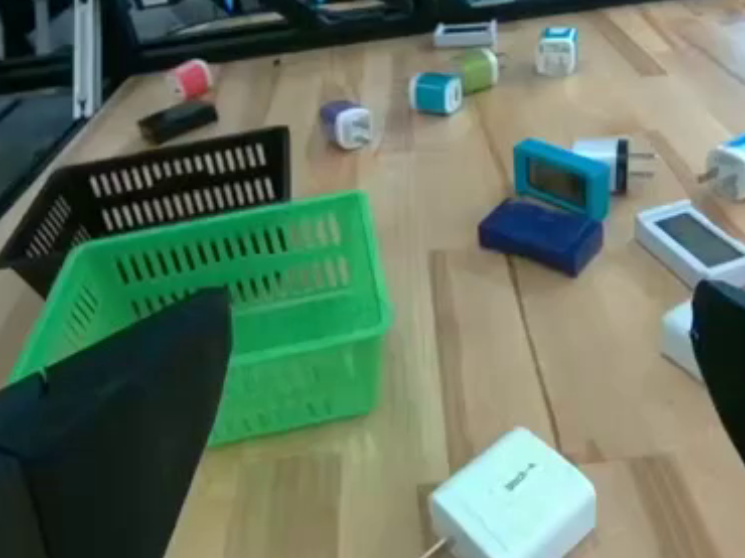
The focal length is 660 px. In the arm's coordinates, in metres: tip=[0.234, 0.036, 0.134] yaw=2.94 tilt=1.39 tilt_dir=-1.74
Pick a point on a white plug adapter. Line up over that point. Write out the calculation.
White plug adapter: pixel (512, 506)
Going straight down, the gripper lands: below the picture
Error right in the picture: about 0.000 m
Error up in the picture: about 0.049 m
Picture right, in the arm's axes = (cos(yaw), sin(yaw)) = (cos(2.94), sin(2.94)) = (-0.980, 0.200)
Picture up, in the arm's axes = (-sin(yaw), cos(yaw)) = (-0.200, -0.980)
Move = error right * picture right + error up * picture up = 0.000 * (-0.980, 0.200) + 0.049 * (-0.200, -0.980) = (-0.010, -0.048) m
Goal = tip + move = (0.234, 0.036) + (-0.010, -0.048) = (0.224, -0.012) m
Distance to move = sqrt((-0.010)^2 + (-0.048)^2) = 0.049 m
Lined up before moving (within 0.02 m)? 0.049 >= 0.02, so no
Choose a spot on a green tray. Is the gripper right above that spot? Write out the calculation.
Green tray: pixel (284, 252)
Going straight down, the gripper lands: below the picture
Error right in the picture: about -0.101 m
Error up in the picture: about 0.203 m
Picture right, in the arm's axes = (cos(yaw), sin(yaw)) = (cos(2.94), sin(2.94)) = (-0.980, 0.200)
Picture up, in the arm's axes = (-sin(yaw), cos(yaw)) = (-0.200, -0.980)
Move = error right * picture right + error up * picture up = -0.101 * (-0.980, 0.200) + 0.203 * (-0.200, -0.980) = (0.058, -0.219) m
Goal = tip + move = (0.234, 0.036) + (0.058, -0.219) = (0.292, -0.183) m
Distance to move = sqrt(0.058^2 + (-0.219)^2) = 0.227 m
Lined up (within 0.02 m)? 0.227 >= 0.02, so no
